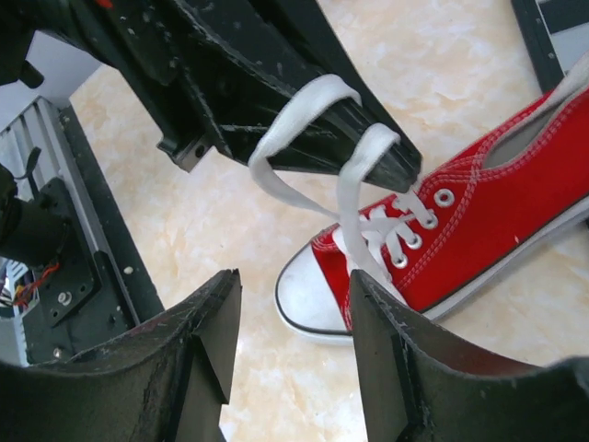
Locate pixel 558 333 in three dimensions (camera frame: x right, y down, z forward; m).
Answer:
(0.158, 0.067, 0.232)

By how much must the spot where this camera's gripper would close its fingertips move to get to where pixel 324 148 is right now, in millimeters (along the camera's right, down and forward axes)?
(13, -51, 12)

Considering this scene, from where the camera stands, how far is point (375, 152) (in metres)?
0.140

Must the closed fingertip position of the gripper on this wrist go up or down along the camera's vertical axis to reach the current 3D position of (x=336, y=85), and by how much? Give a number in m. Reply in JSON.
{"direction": "up", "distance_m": 0.067}

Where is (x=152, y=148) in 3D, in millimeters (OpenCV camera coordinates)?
(-166, -84, 468)

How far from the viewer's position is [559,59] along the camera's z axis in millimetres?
274

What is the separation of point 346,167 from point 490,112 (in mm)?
211

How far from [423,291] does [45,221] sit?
39.4 cm

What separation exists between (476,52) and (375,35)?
0.329 ft

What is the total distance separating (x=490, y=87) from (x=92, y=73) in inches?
23.95

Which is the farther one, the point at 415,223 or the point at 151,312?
the point at 151,312

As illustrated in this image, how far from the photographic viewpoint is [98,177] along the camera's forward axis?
499 millimetres

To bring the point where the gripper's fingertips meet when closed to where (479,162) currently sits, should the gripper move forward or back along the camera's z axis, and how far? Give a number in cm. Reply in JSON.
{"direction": "forward", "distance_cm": 6.4}

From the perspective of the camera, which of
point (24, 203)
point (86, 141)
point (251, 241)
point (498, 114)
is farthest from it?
point (86, 141)

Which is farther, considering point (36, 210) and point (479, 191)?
point (36, 210)

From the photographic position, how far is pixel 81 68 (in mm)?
643

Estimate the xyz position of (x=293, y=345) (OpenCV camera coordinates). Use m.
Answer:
(-0.001, 0.094, 0.301)

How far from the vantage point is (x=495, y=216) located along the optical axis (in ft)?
0.702

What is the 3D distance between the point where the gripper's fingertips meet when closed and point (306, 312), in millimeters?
127

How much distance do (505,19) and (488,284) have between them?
22.8 cm

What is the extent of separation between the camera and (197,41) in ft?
0.438

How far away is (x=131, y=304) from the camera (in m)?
0.396

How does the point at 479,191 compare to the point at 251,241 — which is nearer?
the point at 479,191

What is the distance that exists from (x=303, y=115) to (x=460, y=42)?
0.911 feet

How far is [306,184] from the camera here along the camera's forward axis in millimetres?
352

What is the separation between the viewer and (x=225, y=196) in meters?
0.390

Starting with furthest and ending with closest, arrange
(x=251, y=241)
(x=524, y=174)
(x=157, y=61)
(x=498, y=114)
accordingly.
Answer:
(x=251, y=241) > (x=498, y=114) > (x=524, y=174) > (x=157, y=61)
